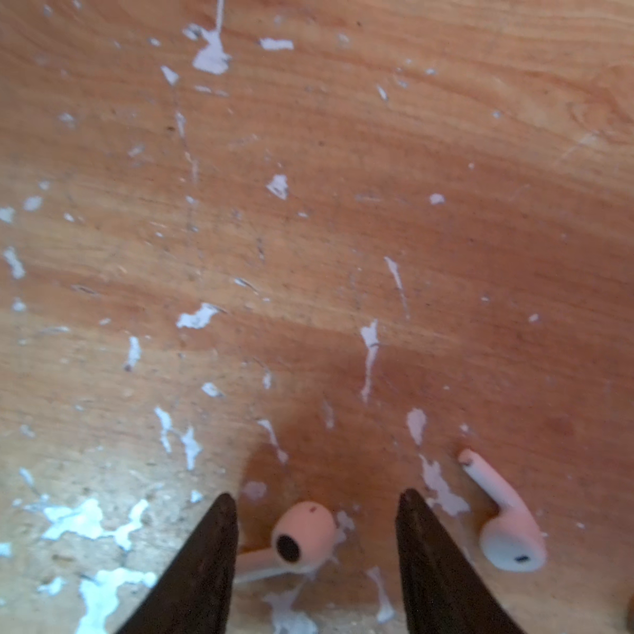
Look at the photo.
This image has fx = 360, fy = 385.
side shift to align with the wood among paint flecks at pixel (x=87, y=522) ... left: 6.4 cm
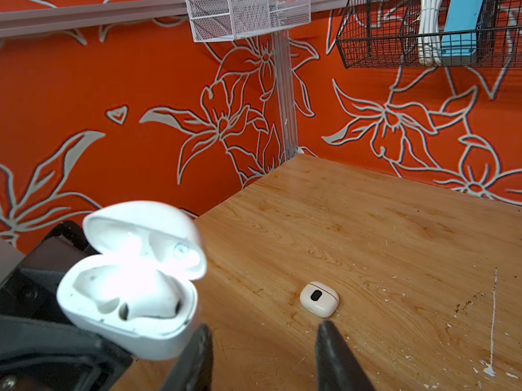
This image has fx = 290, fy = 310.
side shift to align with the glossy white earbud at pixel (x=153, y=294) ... left: 3.6 cm
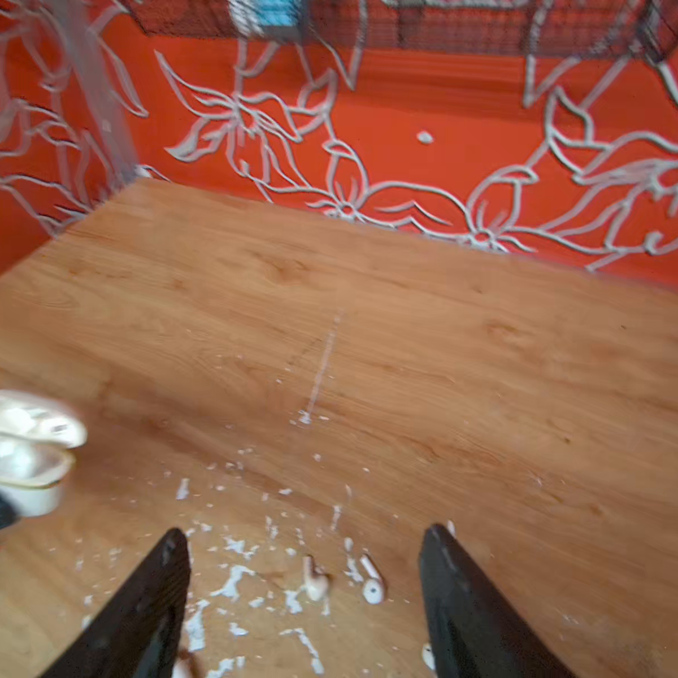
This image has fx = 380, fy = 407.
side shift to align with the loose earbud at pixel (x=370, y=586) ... right: 5.5 cm
